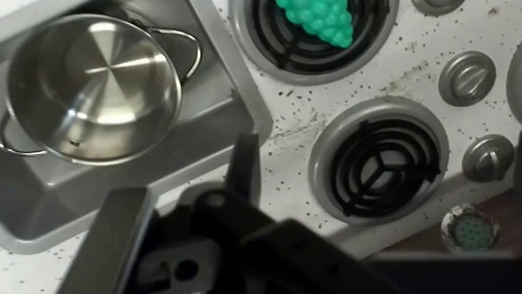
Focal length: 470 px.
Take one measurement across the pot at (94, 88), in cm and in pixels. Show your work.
Actual size ≈ 12.6 cm
Edges: (17, 51), (170, 128)
Size in pixels = sqrt((170 - 17)^2 + (128 - 51)^2) = 171 px
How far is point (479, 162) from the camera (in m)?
0.457
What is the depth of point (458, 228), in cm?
46.6
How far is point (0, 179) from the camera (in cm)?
40.2
